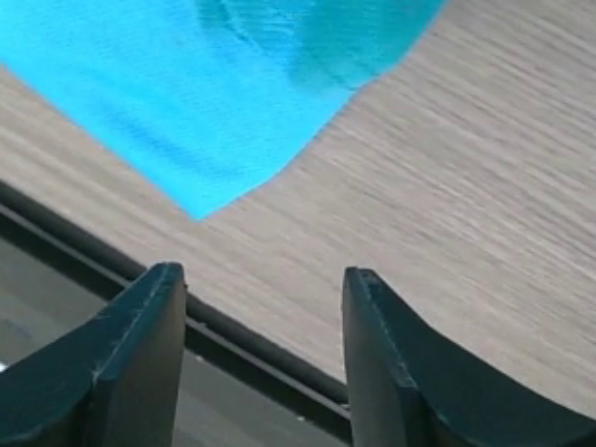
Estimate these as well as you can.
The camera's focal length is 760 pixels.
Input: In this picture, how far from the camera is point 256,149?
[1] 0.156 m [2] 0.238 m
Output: [2]
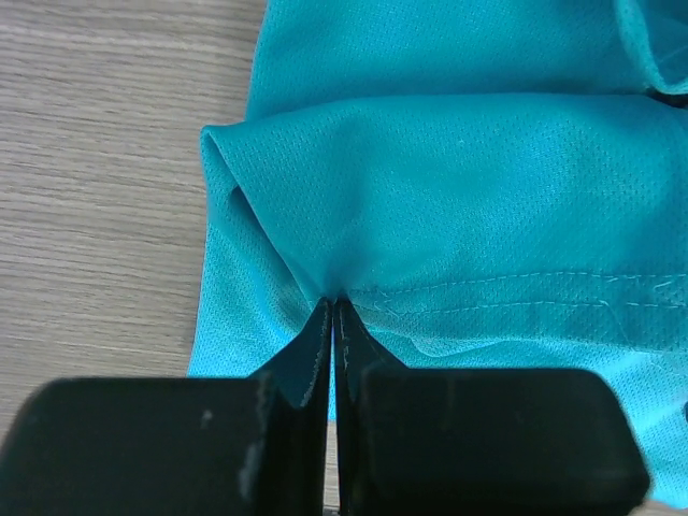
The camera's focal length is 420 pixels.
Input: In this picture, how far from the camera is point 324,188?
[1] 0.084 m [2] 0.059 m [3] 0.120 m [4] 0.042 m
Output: [3]
